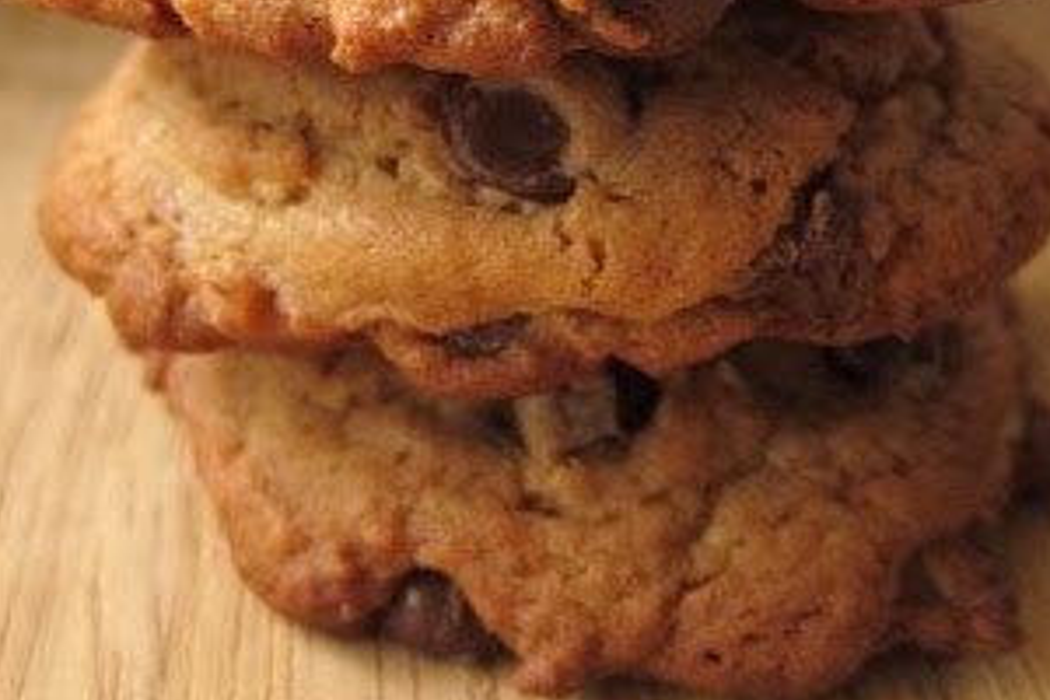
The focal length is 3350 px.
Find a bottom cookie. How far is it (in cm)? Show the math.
Position in the image: (638, 505)
Endpoints: (218, 505), (1044, 491)
Size in the image = sqrt((1044 - 218)^2 + (505 - 491)^2) = 826 px
True size: about 5.4 cm
Depth = focal length * true size / size in the image = 3350 * 5.4 / 826 = 21.9 cm
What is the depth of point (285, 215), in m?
0.212
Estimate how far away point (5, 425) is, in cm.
24.4
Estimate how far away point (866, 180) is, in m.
0.215
